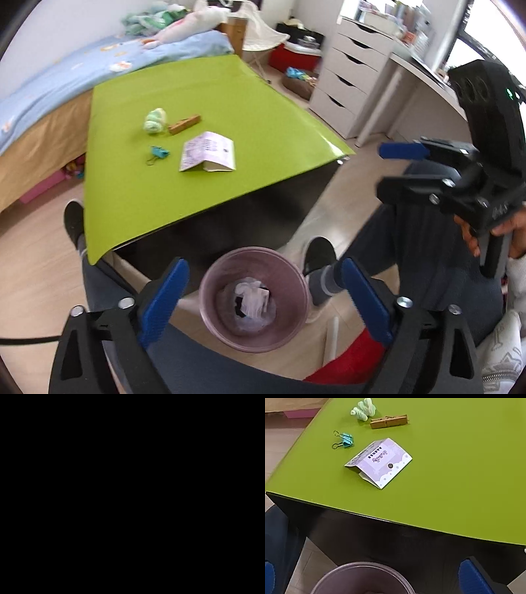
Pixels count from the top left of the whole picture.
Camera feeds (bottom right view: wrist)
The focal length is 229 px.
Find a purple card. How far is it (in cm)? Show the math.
Pixel: (379, 462)
Opposite edges: (362, 478), (397, 443)
Size in the image = sqrt((397 - 362)**2 + (478 - 443)**2) = 49 px
Actual size ~ 6.7 cm
Depth = focal length * actual size / size in the image = 229 * 6.7 / 49 = 31.3 cm
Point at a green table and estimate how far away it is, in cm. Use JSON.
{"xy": [477, 443], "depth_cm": 29.2}
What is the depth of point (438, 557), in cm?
29.3
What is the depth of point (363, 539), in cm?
34.1
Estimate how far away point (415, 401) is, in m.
0.38
